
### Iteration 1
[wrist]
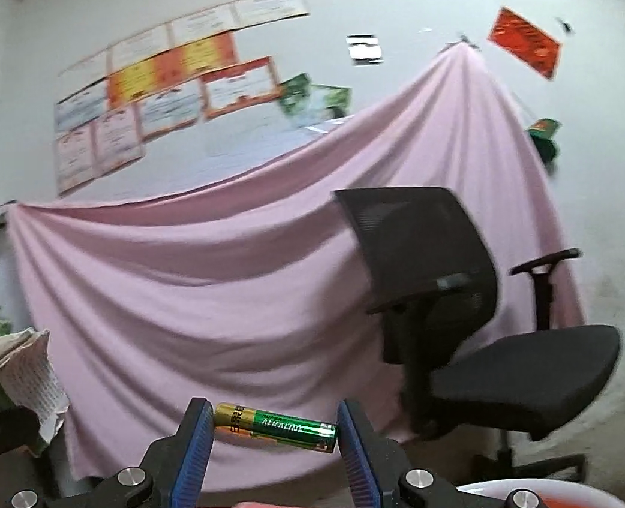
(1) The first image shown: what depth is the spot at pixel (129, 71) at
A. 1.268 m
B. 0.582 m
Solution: A
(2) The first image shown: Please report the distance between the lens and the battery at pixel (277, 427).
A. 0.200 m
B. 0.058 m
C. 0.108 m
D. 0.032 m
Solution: C

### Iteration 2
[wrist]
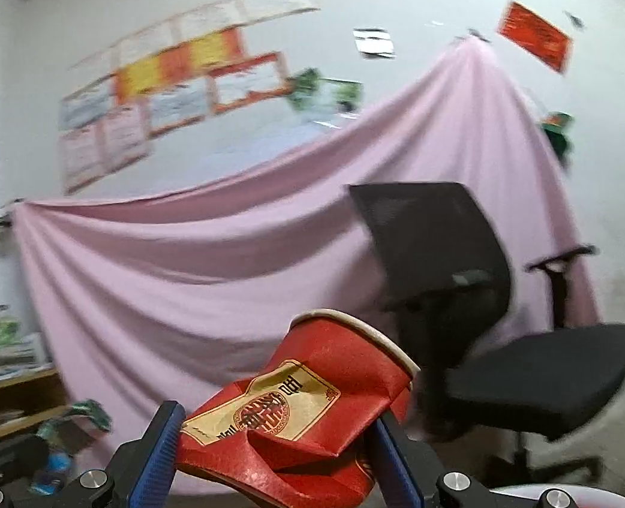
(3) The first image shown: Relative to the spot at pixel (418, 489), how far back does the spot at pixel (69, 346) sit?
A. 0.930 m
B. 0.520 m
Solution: A

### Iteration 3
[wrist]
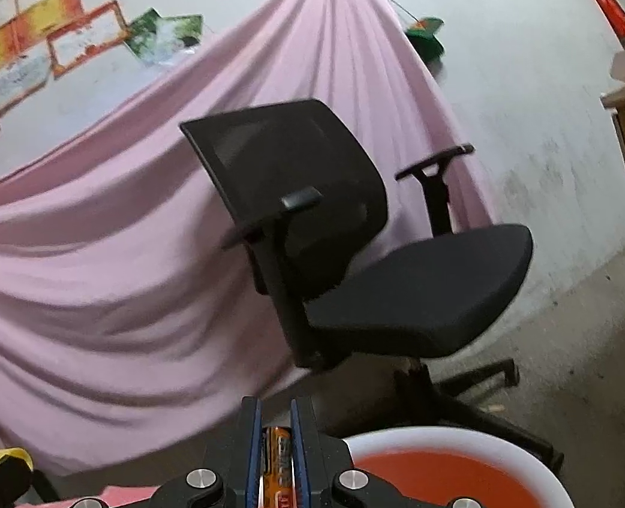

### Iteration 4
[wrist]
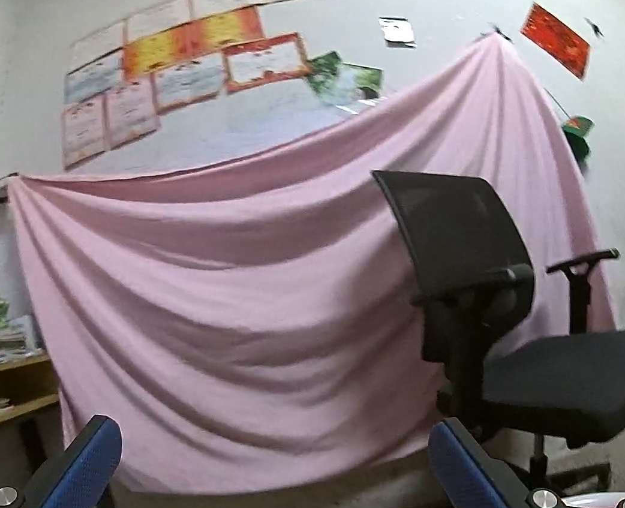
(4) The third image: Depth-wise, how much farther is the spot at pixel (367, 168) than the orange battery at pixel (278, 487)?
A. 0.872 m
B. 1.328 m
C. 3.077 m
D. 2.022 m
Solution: A
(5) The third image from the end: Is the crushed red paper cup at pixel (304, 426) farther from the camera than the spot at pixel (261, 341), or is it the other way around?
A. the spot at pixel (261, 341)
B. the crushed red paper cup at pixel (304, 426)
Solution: A
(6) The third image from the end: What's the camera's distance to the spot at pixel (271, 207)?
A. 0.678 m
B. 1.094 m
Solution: B
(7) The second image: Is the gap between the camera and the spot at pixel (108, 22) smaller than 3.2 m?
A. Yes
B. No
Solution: A
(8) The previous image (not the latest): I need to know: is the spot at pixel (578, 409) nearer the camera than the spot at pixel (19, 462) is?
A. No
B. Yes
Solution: A
